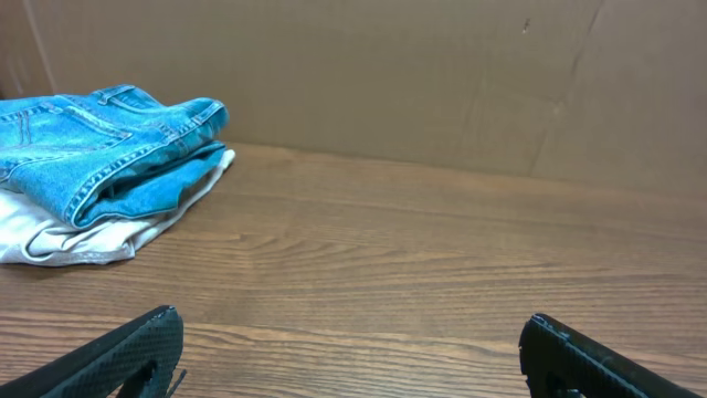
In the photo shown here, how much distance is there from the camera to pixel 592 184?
26.06 inches

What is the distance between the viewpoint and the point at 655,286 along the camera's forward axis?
41.4 centimetres

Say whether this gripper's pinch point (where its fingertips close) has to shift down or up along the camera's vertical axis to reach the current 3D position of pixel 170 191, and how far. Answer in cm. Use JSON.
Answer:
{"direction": "up", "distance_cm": 4.2}

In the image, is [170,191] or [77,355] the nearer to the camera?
[77,355]

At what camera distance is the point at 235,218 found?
0.416 m

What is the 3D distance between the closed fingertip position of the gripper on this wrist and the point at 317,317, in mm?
226

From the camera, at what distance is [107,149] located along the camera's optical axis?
35.7cm

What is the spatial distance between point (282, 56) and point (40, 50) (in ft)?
1.178

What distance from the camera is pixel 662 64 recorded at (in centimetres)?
55.5

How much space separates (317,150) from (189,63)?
237mm

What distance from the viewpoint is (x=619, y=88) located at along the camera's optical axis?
1.879 feet

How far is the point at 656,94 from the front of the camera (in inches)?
22.77

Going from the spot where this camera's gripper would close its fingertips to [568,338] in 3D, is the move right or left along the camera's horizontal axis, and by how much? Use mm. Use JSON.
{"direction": "right", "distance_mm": 47}

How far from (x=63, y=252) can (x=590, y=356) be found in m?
0.371

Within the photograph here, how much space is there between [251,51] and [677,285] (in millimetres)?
638

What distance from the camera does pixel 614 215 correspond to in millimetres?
564

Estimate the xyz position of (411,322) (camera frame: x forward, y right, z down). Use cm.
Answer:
(31.9, 5.0, 10.9)

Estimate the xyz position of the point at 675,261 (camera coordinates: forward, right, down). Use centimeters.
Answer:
(46.8, 42.3, 8.1)

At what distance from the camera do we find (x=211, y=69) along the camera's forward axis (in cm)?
54.6

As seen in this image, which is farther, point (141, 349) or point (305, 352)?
point (305, 352)

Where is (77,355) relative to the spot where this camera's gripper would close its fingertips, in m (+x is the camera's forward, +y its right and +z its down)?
(-0.031, -0.049, -0.005)

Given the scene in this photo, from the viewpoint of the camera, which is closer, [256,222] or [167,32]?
[256,222]

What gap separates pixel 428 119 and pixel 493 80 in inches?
4.56

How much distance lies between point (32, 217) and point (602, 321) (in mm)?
537

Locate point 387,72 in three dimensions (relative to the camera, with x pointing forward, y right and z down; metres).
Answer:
(0.552, 0.050, -0.197)

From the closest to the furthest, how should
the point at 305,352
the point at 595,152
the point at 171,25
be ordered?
the point at 305,352, the point at 171,25, the point at 595,152

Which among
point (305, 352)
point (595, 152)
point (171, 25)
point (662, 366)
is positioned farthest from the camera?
point (595, 152)
